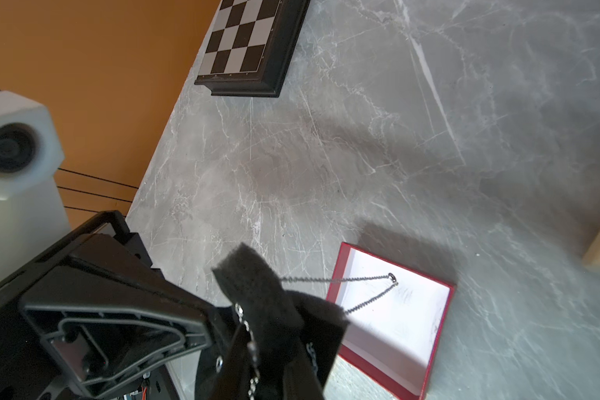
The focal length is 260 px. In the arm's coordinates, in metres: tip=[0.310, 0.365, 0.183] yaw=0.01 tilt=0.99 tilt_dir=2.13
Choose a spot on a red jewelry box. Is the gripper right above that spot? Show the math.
Red jewelry box: pixel (391, 337)
Where the gripper would land: (391, 310)
Error right in the picture ≈ -0.002 m
Error up in the picture ≈ -0.020 m
Picture right, in the arm's axes = (cos(yaw), sin(yaw)) = (cos(0.01), sin(0.01)) = (1.000, 0.010)
Picture up, in the arm's axes = (-sin(yaw), cos(yaw)) = (-0.010, 1.000)
Move = error right · picture right + error up · picture up = -0.002 · (1.000, 0.010) + (-0.020) · (-0.010, 1.000) = (-0.002, -0.020) m
Goal = tip + move = (0.310, 0.365) + (-0.002, -0.020) = (0.308, 0.345) m
Distance to move = √((-0.002)² + (-0.020)²) = 0.02010 m
Lined up (within 0.02 m)? 0.02010 ≥ 0.02, so no
